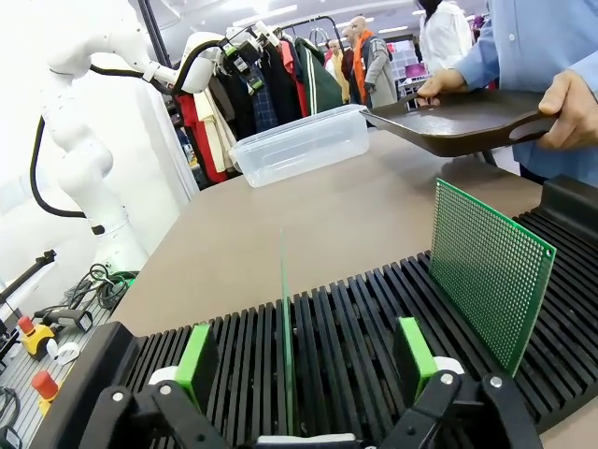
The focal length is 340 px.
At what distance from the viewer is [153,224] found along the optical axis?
76.83 inches

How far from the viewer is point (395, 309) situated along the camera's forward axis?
0.730ft

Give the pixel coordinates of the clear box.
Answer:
(303, 145)

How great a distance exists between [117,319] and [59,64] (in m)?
0.71

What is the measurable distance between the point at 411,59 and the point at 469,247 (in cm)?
942.8

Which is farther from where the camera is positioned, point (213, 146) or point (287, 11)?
point (287, 11)

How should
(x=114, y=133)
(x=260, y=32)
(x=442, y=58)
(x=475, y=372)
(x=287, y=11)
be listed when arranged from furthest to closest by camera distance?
1. (x=287, y=11)
2. (x=442, y=58)
3. (x=114, y=133)
4. (x=260, y=32)
5. (x=475, y=372)

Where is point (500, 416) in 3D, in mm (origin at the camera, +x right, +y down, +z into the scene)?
(56, 51, 72)

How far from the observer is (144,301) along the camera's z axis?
40.4 cm

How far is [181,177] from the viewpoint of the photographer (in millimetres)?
2138

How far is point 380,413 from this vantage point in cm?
14.9

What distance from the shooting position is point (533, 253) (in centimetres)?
12.5

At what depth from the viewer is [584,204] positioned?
0.21m

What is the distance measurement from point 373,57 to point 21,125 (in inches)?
119.43

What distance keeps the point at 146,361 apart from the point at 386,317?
19.8 centimetres

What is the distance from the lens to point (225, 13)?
13.196ft

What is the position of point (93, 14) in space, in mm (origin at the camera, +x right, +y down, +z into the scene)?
(-540, -571, 629)

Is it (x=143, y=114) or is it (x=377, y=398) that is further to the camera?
(x=143, y=114)
